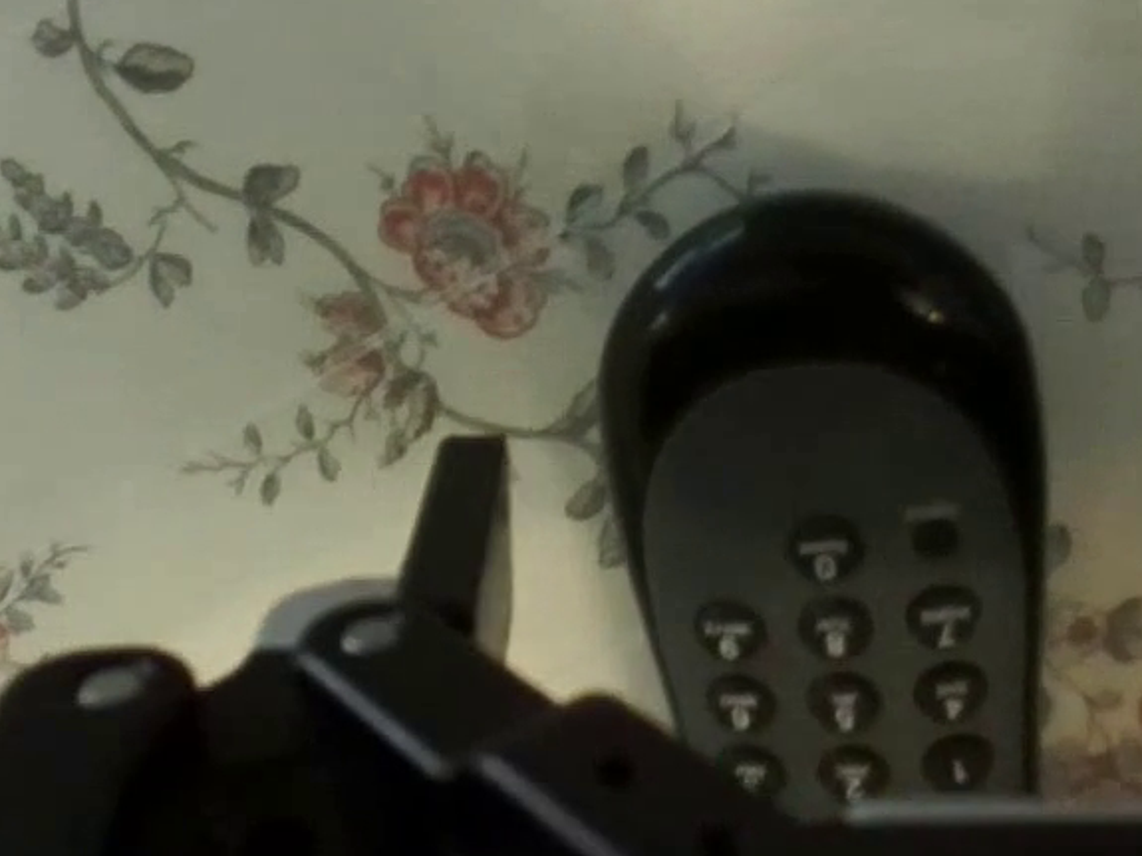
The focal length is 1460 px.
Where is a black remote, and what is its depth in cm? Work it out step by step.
Location: (817, 356)
Edges: (623, 523), (1043, 478)
Size in the image = √((1043 - 623)² + (523 - 478)²) = 422 px
Real size ≈ 5.0 cm
Distance = focal length × real size / size in the image = 1460 × 5.0 / 422 = 17.3 cm
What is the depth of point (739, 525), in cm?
17.3
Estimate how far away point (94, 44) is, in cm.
18.8
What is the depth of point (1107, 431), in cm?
18.7
